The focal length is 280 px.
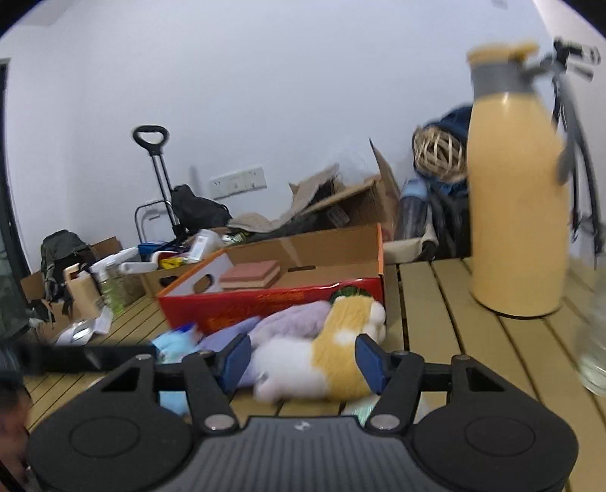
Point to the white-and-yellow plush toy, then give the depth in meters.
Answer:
(322, 360), 0.217 meters

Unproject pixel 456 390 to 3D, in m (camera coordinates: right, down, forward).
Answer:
(0.043, 0.033, 0.066)

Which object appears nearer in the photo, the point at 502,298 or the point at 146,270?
the point at 502,298

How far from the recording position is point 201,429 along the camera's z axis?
53mm

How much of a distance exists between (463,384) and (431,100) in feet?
3.430

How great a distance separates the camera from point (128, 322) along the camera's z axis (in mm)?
502

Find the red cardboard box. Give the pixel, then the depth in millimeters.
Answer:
[265, 303], 329 millimeters

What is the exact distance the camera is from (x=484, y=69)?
19.5cm

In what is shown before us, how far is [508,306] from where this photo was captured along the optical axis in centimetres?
26.1

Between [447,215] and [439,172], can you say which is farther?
[439,172]

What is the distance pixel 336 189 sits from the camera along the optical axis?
32.46 inches

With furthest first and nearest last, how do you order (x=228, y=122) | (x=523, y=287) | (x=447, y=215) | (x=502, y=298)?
1. (x=228, y=122)
2. (x=447, y=215)
3. (x=502, y=298)
4. (x=523, y=287)

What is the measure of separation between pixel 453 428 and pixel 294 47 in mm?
1178

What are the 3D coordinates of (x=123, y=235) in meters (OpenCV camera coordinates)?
(-1.005, -0.207, 1.327)

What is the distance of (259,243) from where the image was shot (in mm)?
553

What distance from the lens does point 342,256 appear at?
20.41 inches

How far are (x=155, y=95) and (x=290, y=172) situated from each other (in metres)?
0.791

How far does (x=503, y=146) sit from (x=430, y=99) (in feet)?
2.608

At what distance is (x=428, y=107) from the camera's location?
0.799 meters
